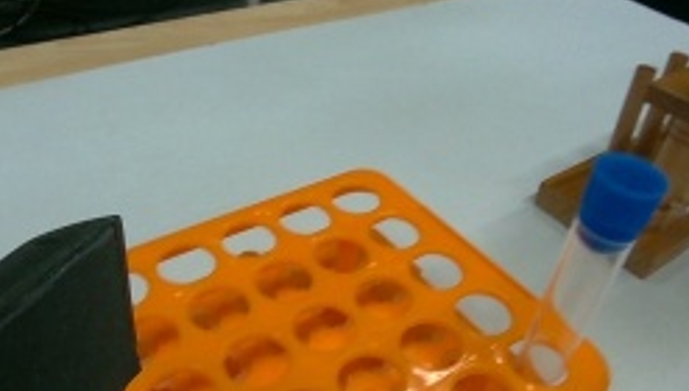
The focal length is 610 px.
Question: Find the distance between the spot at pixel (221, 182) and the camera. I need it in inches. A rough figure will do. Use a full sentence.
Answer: The spot at pixel (221, 182) appears at a camera distance of 12 inches.

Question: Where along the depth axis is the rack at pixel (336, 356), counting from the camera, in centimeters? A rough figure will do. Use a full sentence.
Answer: From the viewpoint of this photo, the rack at pixel (336, 356) is 17 centimeters away.

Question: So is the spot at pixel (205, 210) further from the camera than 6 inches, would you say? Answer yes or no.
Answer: Yes.

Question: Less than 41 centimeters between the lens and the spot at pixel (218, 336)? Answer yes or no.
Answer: Yes.

